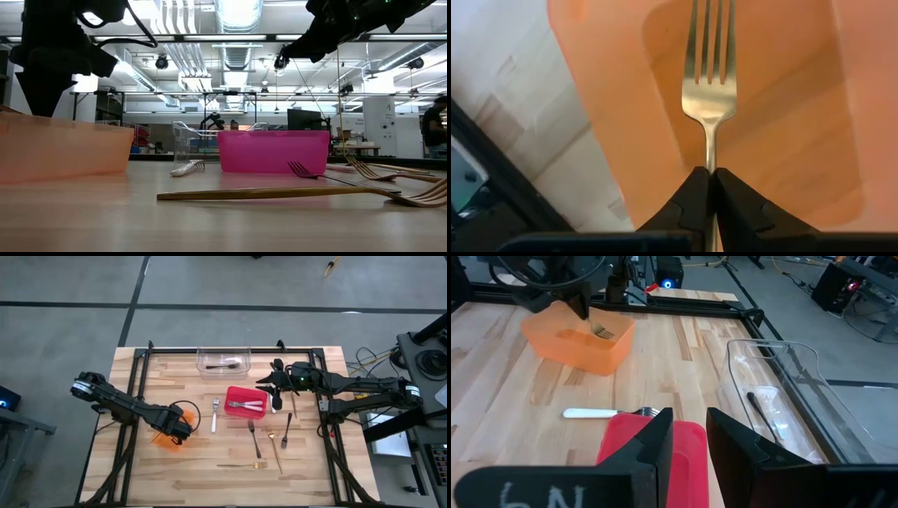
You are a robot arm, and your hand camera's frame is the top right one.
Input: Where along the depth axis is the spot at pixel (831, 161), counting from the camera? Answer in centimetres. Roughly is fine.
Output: 15
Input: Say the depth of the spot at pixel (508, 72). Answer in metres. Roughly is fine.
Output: 0.20
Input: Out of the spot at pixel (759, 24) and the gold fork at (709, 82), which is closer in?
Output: gold fork at (709, 82)
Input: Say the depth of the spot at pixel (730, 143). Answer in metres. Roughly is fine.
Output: 0.17
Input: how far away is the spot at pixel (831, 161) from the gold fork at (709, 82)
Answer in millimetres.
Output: 102
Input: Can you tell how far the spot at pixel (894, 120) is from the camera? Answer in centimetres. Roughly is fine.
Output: 14
